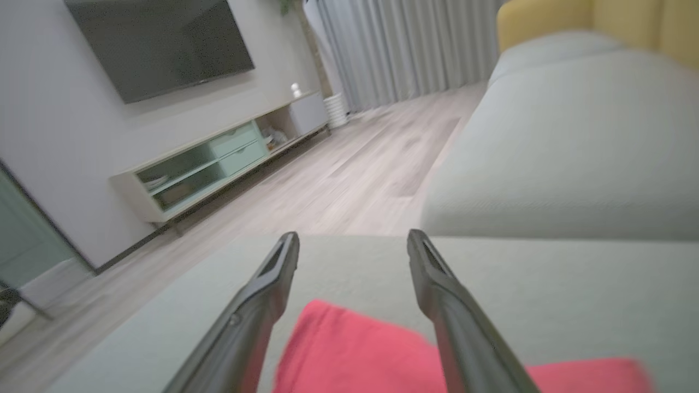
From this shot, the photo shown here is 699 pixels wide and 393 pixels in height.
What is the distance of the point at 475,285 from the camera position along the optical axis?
0.257m

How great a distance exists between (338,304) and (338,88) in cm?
403.6

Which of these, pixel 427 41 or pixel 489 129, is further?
pixel 427 41

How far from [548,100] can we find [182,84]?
2.360 m

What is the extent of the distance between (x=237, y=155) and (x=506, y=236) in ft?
6.979

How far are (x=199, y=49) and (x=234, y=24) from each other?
490 mm

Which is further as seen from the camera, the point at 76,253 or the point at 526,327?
the point at 76,253

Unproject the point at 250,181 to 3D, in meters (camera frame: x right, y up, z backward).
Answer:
(-0.910, 0.340, -2.478)

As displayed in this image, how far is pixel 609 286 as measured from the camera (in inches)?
8.33

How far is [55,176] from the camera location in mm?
1529

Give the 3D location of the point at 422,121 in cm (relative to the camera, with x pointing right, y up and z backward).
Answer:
(62.8, 83.2, -231.5)

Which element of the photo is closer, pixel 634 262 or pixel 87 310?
pixel 634 262

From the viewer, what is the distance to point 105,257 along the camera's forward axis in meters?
1.741

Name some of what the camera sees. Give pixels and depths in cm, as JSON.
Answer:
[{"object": "low cabinet", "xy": [218, 158], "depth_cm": 200.6}, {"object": "wall-mounted television", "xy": [158, 43], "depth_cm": 188.1}]

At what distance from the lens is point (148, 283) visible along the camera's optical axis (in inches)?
54.17

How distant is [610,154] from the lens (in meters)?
0.391

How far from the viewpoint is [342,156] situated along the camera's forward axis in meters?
2.189

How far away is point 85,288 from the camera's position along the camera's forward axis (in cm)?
160.2
